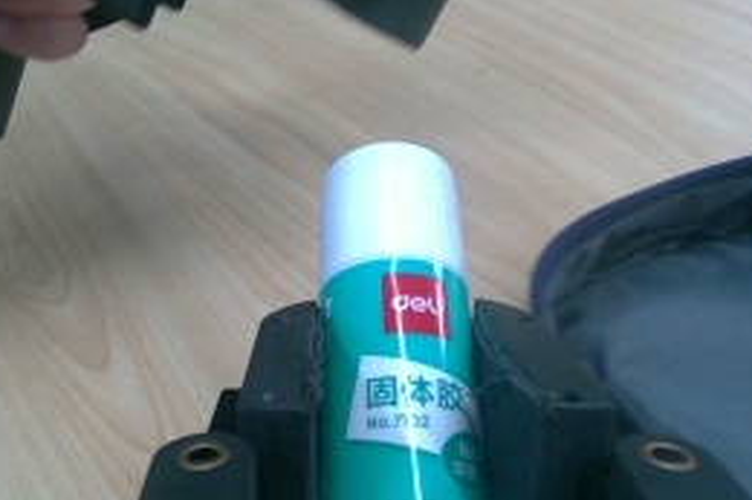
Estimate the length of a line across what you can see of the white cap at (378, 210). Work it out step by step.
Physical size: about 2.4 cm
Edge pixels: (325, 213), (455, 208)
Size in the image = sqrt((455 - 325)^2 + (213 - 208)^2) = 130 px
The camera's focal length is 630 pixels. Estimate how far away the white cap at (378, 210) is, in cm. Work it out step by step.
Depth = focal length * physical size / size in the image = 630 * 2.4 / 130 = 11.6 cm
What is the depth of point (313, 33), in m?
0.327
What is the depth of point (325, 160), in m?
0.259
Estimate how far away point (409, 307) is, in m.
0.093
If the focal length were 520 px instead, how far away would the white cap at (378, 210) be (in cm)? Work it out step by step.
Depth = focal length * physical size / size in the image = 520 * 2.4 / 130 = 9.6 cm
